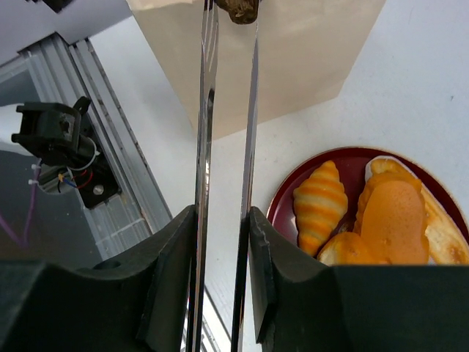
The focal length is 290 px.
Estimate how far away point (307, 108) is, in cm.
52.2
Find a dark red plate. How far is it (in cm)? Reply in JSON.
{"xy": [350, 160], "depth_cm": 48.2}
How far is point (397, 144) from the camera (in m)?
0.487
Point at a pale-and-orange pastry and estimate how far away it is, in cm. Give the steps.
Position in the image: (319, 198)
Endpoints: (316, 169), (325, 241)
Span in pixels = √((325 − 316)² + (241 − 169)²) = 73 px
Physical span ≈ 11.3 cm
Depth = focal length × physical span ÷ span in pixels = 290 × 11.3 ÷ 73 = 44.9 cm
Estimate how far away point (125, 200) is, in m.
0.517
